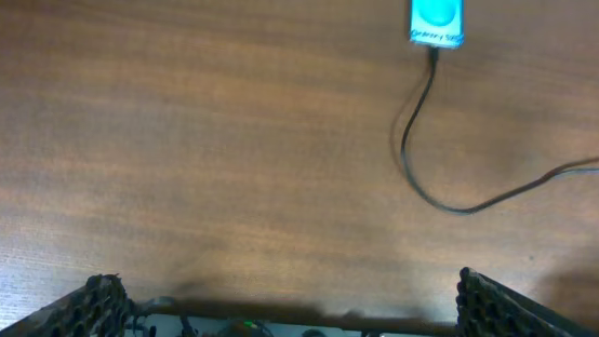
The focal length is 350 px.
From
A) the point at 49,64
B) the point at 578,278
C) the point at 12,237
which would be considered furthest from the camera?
the point at 578,278

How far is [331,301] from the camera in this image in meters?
0.39

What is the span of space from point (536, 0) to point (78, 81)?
60.6 cm

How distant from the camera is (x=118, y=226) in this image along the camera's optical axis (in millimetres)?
372

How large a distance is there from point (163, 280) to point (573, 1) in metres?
0.65

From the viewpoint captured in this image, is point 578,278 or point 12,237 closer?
point 12,237

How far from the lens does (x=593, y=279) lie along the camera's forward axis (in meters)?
0.43

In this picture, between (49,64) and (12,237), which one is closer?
(12,237)

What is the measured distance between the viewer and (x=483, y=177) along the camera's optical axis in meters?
0.43

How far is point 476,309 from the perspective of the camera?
0.294 feet

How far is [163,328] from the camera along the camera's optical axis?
0.34 metres

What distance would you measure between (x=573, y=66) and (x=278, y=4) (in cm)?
40.8

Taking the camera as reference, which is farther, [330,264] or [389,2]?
[389,2]

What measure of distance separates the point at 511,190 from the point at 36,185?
54.9 cm

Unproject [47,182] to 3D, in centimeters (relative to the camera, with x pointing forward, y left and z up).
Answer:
(37.0, 27.1, -1.5)

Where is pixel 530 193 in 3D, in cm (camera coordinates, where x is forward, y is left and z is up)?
(43.8, -28.8, -3.2)

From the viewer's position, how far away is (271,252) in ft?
1.27

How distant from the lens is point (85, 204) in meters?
0.37

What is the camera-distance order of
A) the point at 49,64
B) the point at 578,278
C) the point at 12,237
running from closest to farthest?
the point at 12,237, the point at 49,64, the point at 578,278

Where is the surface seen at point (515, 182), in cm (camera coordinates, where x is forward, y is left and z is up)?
(43.8, -26.9, -1.7)

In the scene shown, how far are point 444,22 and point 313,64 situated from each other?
184mm

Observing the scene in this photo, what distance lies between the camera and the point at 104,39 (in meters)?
0.40

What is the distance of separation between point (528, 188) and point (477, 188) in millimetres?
69
